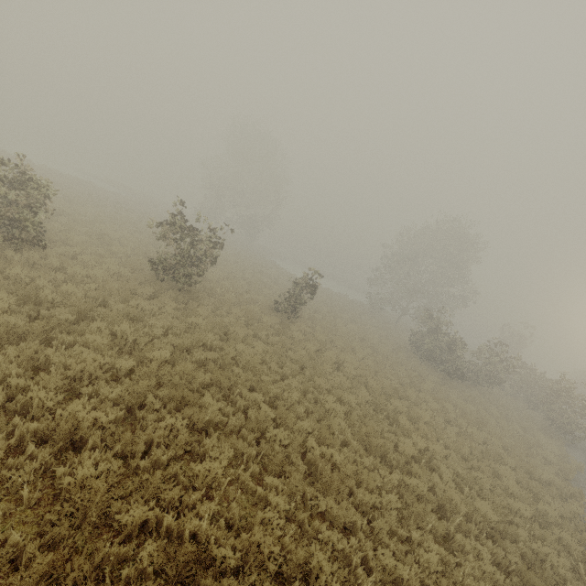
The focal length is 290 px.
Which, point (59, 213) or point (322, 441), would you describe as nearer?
point (322, 441)

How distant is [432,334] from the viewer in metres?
22.8

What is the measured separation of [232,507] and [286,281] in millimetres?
27645

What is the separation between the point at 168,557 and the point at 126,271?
10932 millimetres

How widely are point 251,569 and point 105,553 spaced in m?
2.01

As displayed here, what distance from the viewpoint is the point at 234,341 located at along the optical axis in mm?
10547

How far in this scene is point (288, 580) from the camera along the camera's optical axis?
175 inches

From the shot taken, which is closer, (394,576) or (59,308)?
(394,576)

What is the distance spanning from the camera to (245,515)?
17.1ft

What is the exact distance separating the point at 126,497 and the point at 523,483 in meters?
12.7

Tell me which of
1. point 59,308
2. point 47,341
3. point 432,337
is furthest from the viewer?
point 432,337

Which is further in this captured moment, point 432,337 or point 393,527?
point 432,337

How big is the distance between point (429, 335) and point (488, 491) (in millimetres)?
15958

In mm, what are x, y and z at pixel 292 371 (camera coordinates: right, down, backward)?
(-17, 2933, -10977)

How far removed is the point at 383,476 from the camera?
24.3ft

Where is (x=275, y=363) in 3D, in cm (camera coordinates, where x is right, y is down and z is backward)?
(-64, 253, -1045)

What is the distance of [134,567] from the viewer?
12.1ft

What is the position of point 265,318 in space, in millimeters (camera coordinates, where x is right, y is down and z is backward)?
(-1357, 1265, -14719)

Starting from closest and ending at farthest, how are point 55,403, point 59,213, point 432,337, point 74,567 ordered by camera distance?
point 74,567 < point 55,403 < point 59,213 < point 432,337

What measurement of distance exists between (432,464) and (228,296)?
36.7 feet
